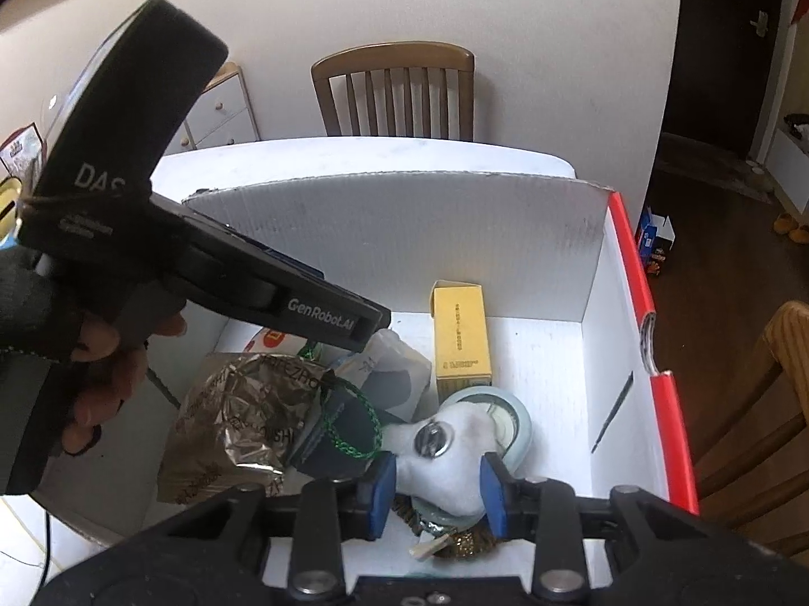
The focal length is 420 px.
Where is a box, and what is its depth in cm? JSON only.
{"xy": [463, 364], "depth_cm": 22.8}
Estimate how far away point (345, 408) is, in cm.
18.5
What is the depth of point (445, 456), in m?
0.163
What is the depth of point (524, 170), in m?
0.422
